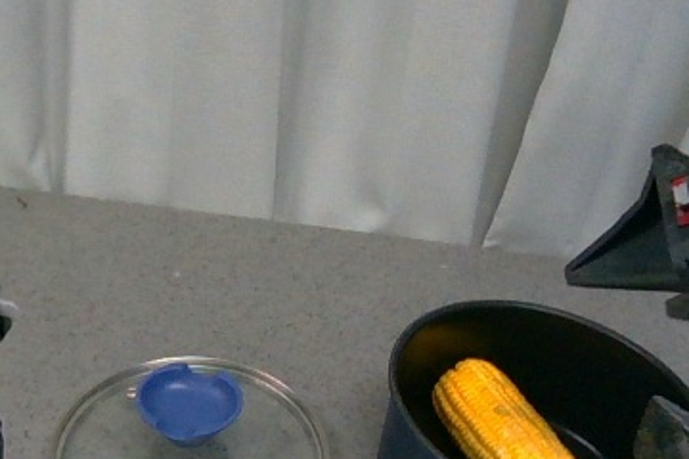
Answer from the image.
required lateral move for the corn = Right
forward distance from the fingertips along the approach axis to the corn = 0.24 meters
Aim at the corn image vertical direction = Down
